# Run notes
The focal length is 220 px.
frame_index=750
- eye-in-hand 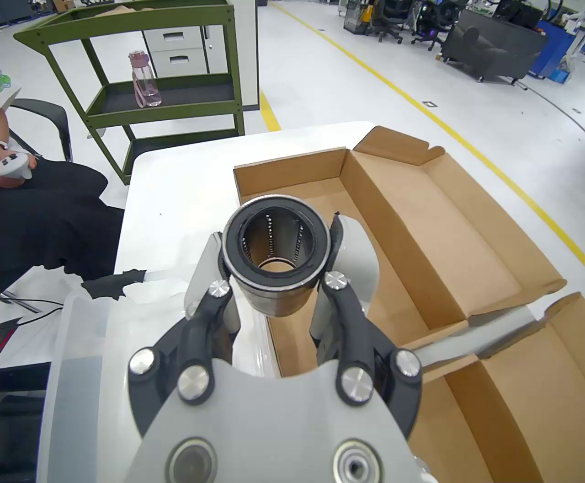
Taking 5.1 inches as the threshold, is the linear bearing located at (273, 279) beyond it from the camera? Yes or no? no
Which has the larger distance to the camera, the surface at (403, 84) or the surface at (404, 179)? The surface at (403, 84), by depth.
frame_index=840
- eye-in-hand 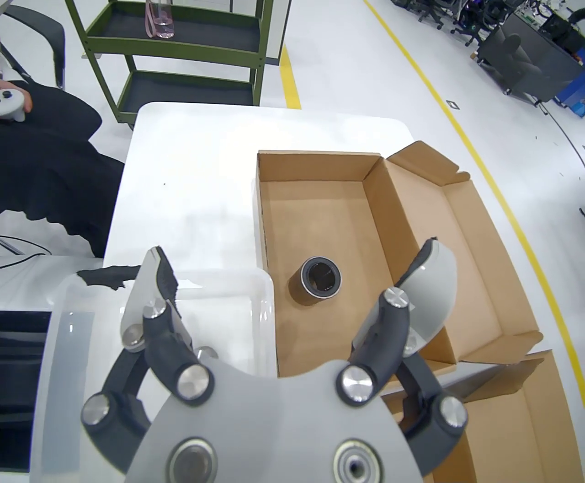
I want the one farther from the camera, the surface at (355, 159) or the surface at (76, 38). I'd go with the surface at (76, 38).
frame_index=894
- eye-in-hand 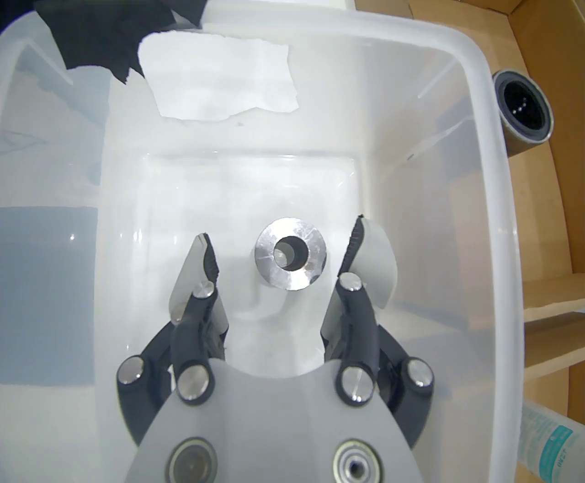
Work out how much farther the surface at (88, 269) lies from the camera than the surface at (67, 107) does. About 1.9 inches.
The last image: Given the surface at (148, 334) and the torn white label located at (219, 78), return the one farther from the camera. The farther one is the surface at (148, 334).
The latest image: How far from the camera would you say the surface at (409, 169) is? Its depth is about 4.8 inches.
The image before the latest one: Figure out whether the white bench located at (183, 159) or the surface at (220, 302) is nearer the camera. Pretty sure it's the surface at (220, 302).
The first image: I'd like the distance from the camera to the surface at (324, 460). It's about 1.7 inches away.
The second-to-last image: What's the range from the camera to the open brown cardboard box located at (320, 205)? Somewhere near 14.8 inches.
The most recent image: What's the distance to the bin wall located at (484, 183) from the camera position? Estimated at 3.1 inches.
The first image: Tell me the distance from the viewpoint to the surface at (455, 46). Looks like 92.9 inches.
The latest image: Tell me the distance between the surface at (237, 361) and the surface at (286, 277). Approximately 3.4 inches.
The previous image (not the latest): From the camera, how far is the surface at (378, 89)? Roughly 64.1 inches from the viewpoint.
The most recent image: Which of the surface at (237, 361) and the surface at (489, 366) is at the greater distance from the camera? Farther: the surface at (237, 361)
